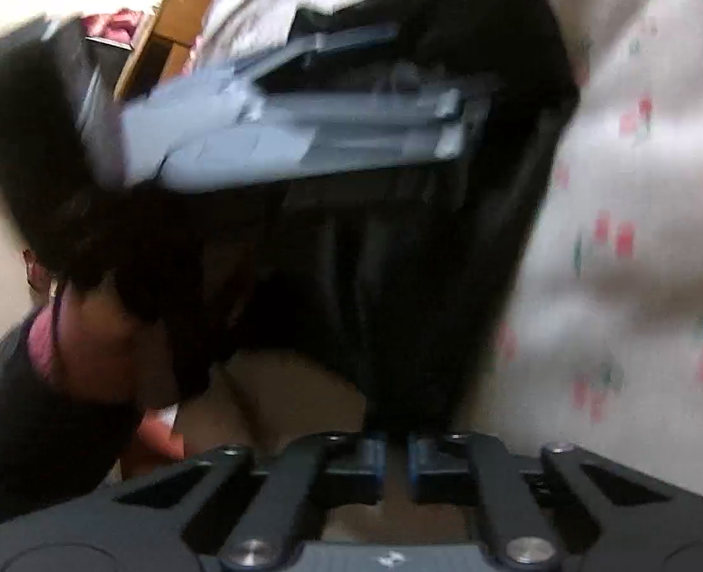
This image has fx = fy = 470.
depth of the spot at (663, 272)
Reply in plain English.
Looks like 9.2 cm.
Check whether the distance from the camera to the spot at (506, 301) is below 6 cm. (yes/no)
no
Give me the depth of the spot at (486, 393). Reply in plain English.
Around 13.1 cm.
